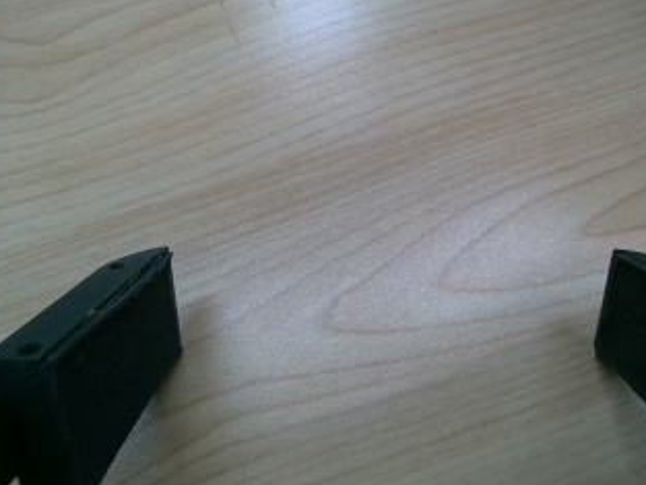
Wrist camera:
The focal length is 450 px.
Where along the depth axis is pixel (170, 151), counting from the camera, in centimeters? around 12.3cm
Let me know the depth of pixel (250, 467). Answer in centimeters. around 8.8cm
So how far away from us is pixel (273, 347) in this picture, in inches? around 3.9in
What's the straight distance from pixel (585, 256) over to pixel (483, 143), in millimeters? around 39mm
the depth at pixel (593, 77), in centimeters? around 12.9cm
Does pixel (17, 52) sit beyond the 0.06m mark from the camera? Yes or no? yes
